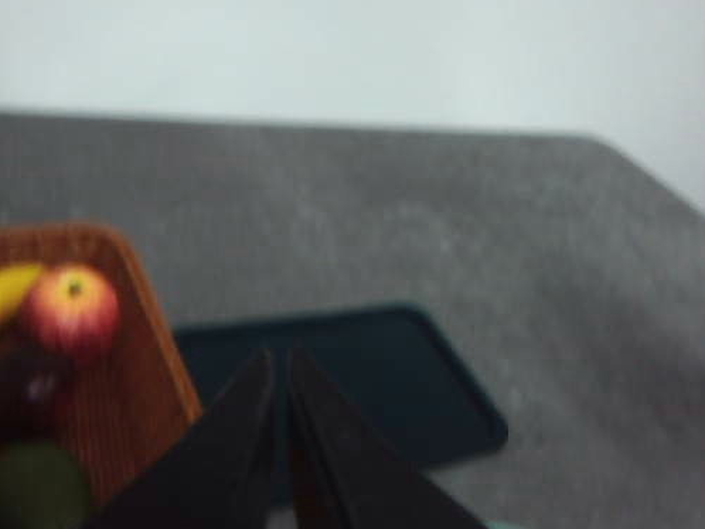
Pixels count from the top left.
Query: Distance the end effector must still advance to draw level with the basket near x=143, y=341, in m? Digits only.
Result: 0.291
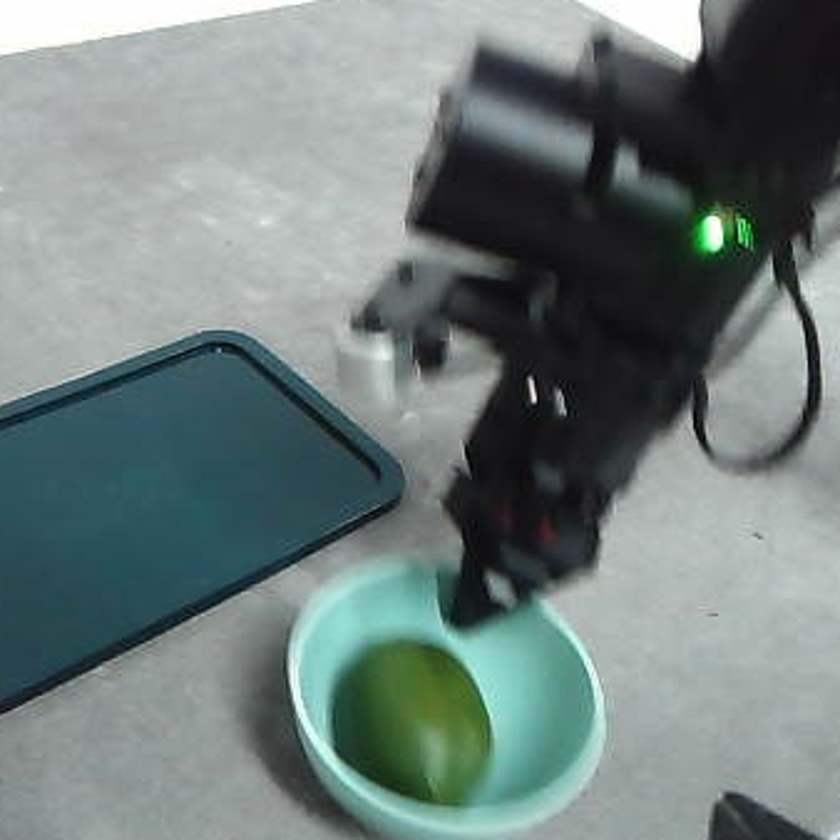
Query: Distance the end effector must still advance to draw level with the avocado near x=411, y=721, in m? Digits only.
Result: 0.280
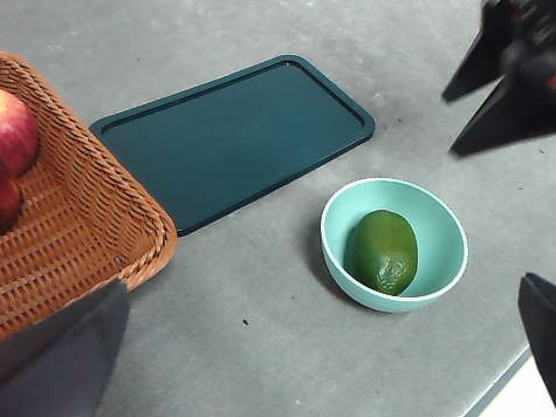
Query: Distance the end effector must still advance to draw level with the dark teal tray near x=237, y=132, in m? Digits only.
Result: 0.424
